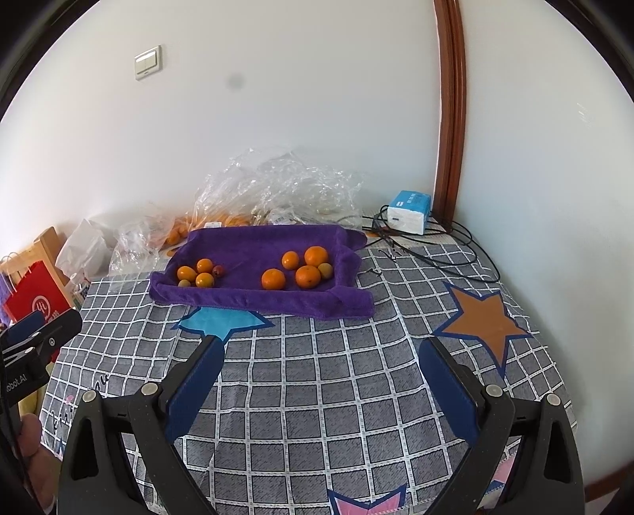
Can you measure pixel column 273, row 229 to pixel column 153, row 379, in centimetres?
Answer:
37.6 cm
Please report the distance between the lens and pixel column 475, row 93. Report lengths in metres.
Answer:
0.399 m
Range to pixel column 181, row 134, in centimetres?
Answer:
49.7 cm
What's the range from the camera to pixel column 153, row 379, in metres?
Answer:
0.263 m
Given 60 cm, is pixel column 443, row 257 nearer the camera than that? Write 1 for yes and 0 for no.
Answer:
1
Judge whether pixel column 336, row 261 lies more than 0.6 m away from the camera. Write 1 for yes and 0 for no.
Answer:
0
